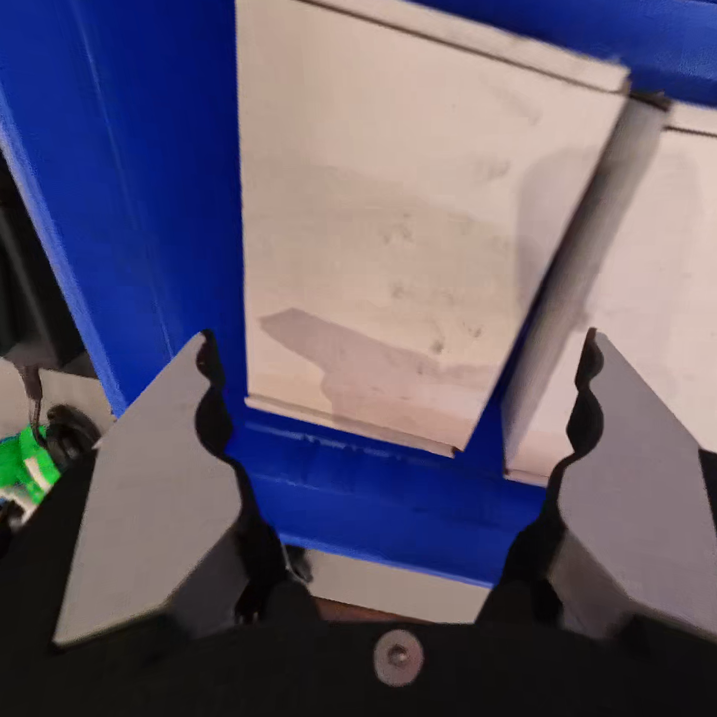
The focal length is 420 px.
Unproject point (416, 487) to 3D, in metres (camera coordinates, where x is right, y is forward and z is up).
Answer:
(0.028, 0.197, -0.062)

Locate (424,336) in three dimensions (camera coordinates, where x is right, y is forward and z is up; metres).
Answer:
(0.026, 0.160, 0.008)

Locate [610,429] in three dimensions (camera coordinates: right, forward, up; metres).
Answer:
(0.054, 0.084, -0.015)

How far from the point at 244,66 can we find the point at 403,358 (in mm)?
105

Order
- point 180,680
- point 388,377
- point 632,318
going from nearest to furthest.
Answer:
point 180,680 → point 632,318 → point 388,377

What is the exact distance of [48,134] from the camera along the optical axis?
10.8 centimetres

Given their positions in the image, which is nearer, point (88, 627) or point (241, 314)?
point (88, 627)

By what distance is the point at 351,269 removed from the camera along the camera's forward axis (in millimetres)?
151

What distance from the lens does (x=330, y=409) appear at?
195 mm

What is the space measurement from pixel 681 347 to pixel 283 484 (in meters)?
0.171

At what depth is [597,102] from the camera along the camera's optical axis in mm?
104

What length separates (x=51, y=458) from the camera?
1.101 feet

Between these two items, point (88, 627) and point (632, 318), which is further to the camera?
point (632, 318)

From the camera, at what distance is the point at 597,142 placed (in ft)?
0.357

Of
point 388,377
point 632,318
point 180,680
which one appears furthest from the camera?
point 388,377

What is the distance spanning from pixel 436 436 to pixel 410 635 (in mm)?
142

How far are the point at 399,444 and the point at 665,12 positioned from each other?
19.3cm

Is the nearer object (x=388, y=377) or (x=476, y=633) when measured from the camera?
(x=476, y=633)

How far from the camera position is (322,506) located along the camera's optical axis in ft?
0.622

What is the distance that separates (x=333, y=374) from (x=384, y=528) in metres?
0.072

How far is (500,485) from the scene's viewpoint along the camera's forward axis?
198mm

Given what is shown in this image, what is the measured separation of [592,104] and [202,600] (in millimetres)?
138

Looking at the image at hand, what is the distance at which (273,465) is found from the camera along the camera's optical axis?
202 mm
